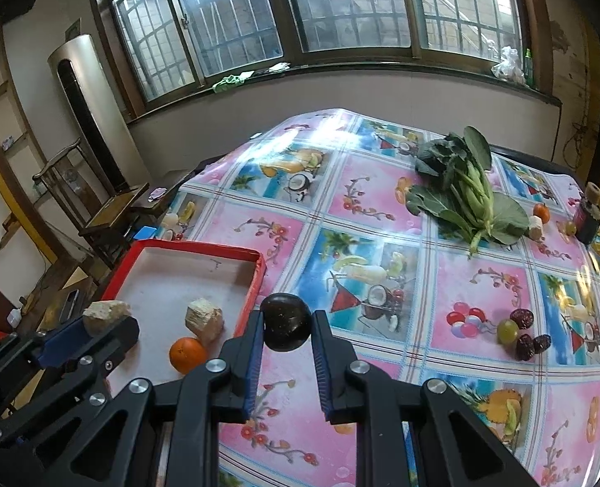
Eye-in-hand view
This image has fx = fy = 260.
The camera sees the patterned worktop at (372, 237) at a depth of 0.290m.
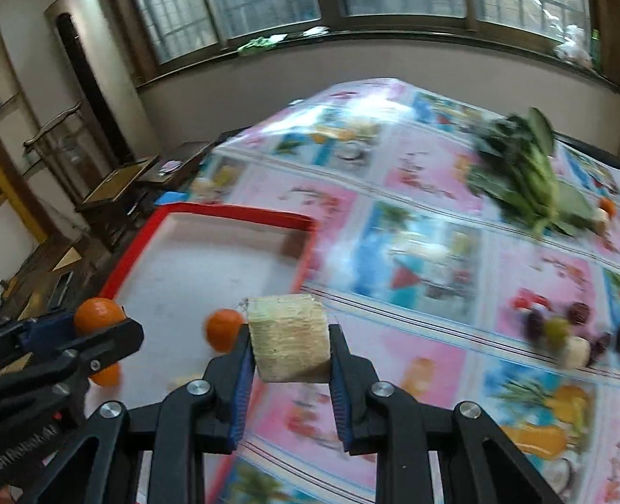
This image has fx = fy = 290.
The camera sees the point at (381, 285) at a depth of 0.245m.
